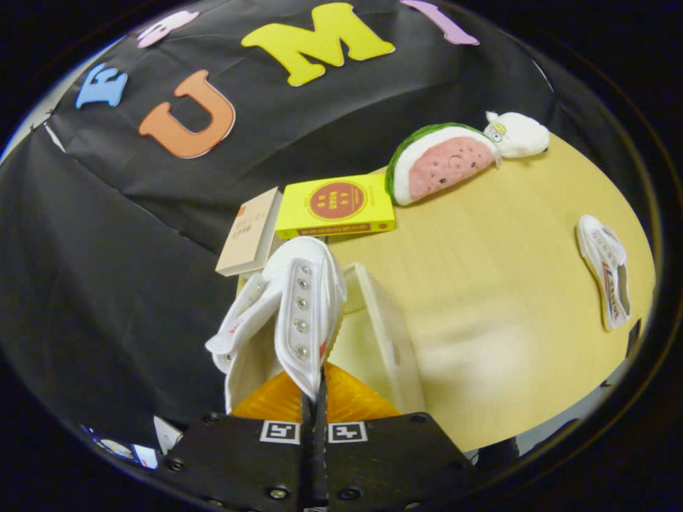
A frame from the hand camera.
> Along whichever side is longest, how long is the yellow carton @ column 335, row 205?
0.259m
